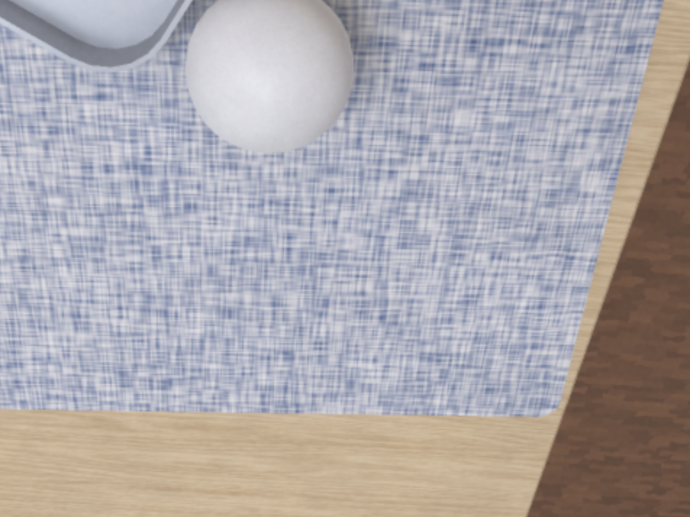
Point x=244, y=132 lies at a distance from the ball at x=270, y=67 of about 3 cm.
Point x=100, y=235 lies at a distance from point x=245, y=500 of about 20 cm.
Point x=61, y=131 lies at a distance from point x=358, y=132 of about 13 cm.
